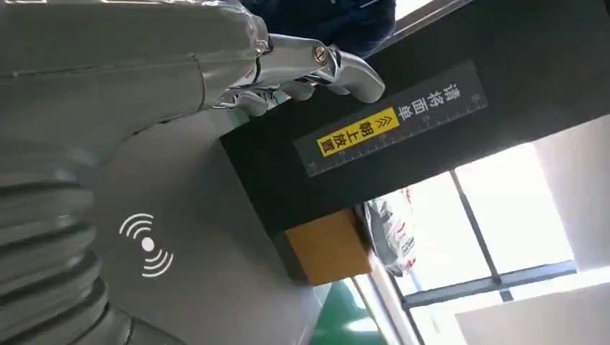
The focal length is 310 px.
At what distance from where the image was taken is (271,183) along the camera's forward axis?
1.179 ft

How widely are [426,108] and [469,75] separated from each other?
0.153 feet

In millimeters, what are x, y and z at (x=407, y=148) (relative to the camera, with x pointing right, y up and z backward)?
(104, 26, -314)

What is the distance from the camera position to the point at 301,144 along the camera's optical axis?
33.9 centimetres

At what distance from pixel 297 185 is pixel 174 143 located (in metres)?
0.14

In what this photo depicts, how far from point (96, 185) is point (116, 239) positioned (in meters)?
0.04

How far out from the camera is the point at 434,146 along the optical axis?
0.31 metres

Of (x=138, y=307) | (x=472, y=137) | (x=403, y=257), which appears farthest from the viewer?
(x=403, y=257)

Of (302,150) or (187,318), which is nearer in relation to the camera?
(187,318)

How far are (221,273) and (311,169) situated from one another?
0.14 m

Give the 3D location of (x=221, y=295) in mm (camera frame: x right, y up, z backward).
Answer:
(-75, -109, -281)

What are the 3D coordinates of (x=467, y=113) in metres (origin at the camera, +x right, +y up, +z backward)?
(0.156, 0.058, -0.296)

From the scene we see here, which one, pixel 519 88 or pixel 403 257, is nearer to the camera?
pixel 519 88

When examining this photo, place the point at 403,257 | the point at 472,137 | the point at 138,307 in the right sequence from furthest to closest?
the point at 403,257, the point at 472,137, the point at 138,307

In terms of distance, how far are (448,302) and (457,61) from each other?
1920 mm

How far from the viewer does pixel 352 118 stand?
1.054 ft

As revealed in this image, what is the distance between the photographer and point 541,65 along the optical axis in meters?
0.28

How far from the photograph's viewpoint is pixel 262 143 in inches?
13.79

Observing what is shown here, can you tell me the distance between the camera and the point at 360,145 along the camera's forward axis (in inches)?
12.78

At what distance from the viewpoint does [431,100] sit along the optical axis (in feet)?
0.99

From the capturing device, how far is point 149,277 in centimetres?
23.0
